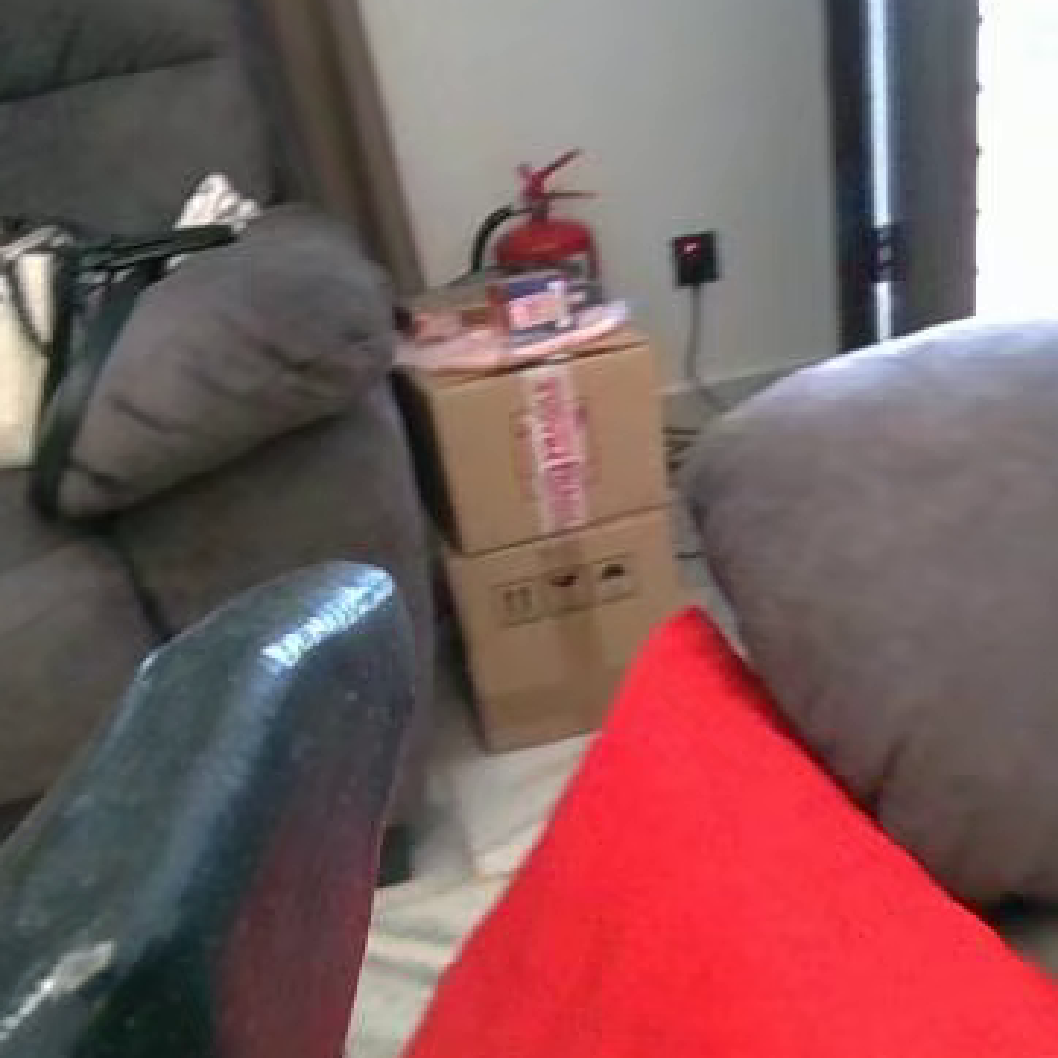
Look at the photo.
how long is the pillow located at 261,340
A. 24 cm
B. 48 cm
A
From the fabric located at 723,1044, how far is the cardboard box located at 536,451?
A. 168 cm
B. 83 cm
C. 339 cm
B
